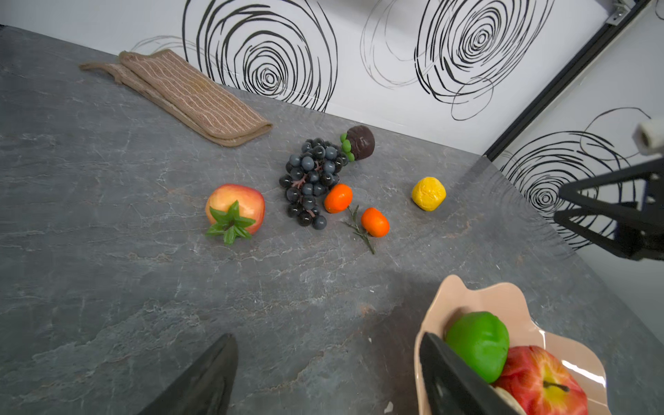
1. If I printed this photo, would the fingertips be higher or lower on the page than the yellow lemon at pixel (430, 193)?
The fingertips are lower in the photo.
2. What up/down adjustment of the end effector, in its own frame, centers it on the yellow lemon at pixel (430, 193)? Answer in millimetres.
The TCP, moving up or down in the tool frame to center on the yellow lemon at pixel (430, 193), needs to go 71 millimeters down.
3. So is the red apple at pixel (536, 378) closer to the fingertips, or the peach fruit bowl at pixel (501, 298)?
The hand is nearer to either the red apple at pixel (536, 378) or the peach fruit bowl at pixel (501, 298), and that one is the red apple.
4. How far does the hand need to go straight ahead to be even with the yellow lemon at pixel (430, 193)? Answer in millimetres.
The along-axis distance from the fingertips to the yellow lemon at pixel (430, 193) works out to 317 millimeters.
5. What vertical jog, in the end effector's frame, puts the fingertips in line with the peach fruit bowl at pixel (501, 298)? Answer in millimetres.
In gripper coordinates, the vertical correction needed to align with the peach fruit bowl at pixel (501, 298) is 122 millimeters down.
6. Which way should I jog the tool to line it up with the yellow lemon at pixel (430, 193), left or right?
To grasp the yellow lemon at pixel (430, 193), the jaws have to slide right.
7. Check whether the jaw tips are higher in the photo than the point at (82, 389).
Yes.
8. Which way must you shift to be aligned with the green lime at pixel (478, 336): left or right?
The side of the gripper that the green lime at pixel (478, 336) is on is the right.
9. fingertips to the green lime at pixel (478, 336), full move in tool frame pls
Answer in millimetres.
The fingertips will meet the green lime at pixel (478, 336) after a gripper-frame move of 141 millimeters right, 108 millimeters down and 82 millimeters forward.
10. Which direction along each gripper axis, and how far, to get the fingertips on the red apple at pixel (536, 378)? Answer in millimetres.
In the end effector's own frame, reaching the red apple at pixel (536, 378) takes a move of 183 millimeters right, 127 millimeters down and 57 millimeters forward.
